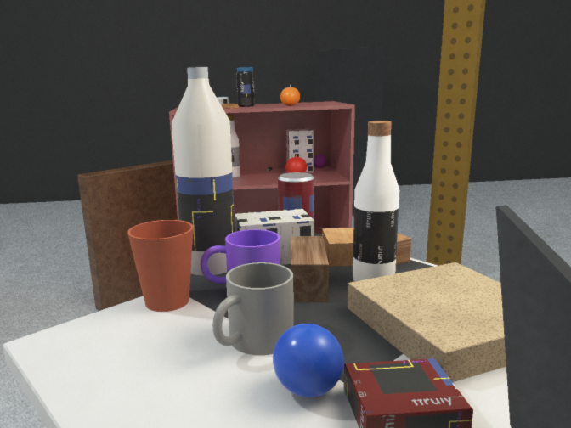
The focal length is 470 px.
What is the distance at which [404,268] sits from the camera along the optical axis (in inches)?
29.38

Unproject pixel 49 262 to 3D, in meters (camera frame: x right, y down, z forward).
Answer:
(-1.253, 0.260, 2.413)

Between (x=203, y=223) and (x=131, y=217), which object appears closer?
(x=203, y=223)

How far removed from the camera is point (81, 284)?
7.022 ft

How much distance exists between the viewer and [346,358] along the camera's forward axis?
0.508m

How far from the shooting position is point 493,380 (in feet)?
1.559

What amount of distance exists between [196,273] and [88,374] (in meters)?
0.269

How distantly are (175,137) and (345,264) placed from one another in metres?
0.332

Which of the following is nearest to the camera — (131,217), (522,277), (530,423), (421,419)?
(522,277)

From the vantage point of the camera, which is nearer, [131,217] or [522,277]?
[522,277]

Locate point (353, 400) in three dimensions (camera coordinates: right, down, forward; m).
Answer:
(0.060, 0.165, 0.420)

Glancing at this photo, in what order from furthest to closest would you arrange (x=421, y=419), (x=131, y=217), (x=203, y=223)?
(x=131, y=217)
(x=203, y=223)
(x=421, y=419)

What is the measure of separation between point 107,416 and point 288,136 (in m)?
1.504

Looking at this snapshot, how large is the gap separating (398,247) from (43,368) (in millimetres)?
522

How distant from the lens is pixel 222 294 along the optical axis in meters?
0.660

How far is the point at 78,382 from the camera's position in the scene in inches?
18.26

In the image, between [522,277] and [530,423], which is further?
[530,423]

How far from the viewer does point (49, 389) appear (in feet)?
1.486

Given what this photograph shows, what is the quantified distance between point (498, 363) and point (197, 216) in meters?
0.430

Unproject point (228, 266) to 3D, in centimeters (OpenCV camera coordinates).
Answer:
(-7.8, 7.2, 64.1)

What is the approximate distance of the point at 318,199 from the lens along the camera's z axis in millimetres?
2023

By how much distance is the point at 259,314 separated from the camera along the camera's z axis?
0.499 meters

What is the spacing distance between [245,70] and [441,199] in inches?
39.29
